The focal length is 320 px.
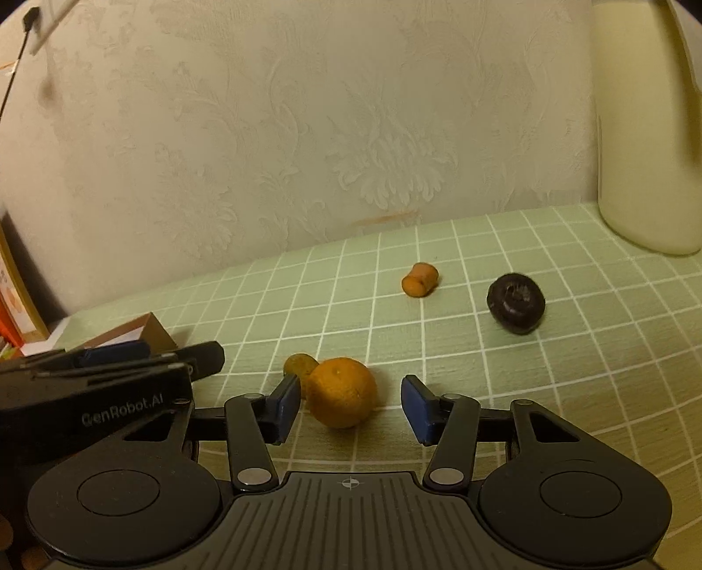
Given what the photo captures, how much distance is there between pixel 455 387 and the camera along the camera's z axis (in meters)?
0.179

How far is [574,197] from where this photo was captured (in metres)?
0.299

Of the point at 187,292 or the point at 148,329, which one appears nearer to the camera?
the point at 148,329

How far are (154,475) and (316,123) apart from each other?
0.333m

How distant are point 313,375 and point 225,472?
83 mm

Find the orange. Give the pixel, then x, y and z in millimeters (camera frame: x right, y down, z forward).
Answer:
(342,391), at (-4, 46, 164)

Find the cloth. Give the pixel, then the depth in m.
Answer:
[571, 395], 0.146 m

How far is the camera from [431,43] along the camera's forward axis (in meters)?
0.232

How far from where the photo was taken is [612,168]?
0.656 feet

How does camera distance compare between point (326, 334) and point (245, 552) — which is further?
point (326, 334)

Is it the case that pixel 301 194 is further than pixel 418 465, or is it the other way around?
pixel 301 194

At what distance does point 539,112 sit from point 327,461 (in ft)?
1.179

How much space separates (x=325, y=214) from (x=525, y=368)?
275 mm

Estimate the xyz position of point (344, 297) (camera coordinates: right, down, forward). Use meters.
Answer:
(-0.005, -0.004, 0.277)

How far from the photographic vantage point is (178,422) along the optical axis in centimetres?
7.4

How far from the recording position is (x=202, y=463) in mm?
181

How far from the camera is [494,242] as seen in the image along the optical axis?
0.897 feet

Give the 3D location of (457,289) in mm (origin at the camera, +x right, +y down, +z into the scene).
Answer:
(82, -10, 242)

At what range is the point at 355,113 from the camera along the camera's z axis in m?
0.291
